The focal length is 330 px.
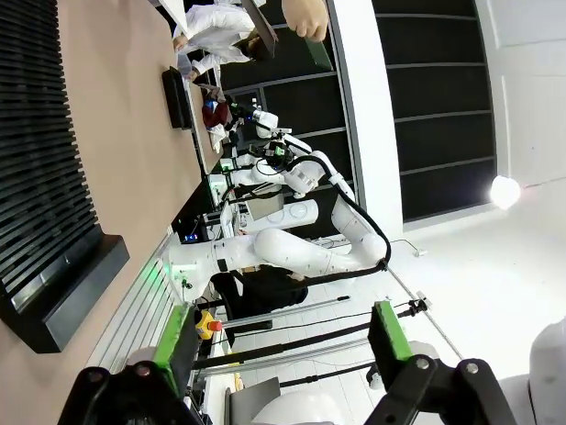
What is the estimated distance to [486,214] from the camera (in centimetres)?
546.6

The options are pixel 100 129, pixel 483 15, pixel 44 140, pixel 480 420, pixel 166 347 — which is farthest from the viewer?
pixel 483 15

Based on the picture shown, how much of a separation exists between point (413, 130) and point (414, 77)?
0.893 metres

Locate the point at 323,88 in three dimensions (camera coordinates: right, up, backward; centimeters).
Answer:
(61.4, 189.5, -482.9)

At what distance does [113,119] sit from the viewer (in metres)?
0.471

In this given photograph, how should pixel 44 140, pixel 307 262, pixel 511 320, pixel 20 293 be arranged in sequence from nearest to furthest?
1. pixel 20 293
2. pixel 44 140
3. pixel 307 262
4. pixel 511 320

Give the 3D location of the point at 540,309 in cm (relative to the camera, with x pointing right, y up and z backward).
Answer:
(315.9, -117.9, -307.4)

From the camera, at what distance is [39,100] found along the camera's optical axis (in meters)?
0.242

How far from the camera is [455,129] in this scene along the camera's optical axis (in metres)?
5.164

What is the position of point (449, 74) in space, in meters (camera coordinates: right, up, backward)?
(2.827, 2.350, -4.829)

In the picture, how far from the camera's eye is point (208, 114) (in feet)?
7.256

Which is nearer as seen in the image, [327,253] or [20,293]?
[20,293]

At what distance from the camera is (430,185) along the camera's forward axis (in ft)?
17.934

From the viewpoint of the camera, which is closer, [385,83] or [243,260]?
[243,260]

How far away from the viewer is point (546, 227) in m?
4.460

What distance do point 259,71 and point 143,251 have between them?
4.705 metres

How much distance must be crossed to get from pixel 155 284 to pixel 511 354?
3.563 meters

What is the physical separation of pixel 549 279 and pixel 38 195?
201.63 inches

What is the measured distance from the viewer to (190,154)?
1035 millimetres

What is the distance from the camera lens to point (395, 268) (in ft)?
15.284

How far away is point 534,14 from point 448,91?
83.48 inches

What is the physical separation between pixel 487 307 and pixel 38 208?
14.347 feet

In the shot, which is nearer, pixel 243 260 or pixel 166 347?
pixel 166 347
